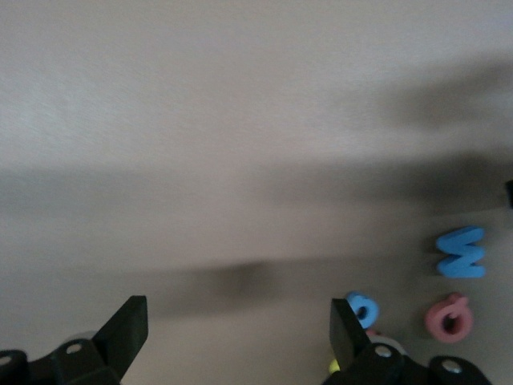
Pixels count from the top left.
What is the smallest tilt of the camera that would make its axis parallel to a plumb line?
Roughly 9 deg
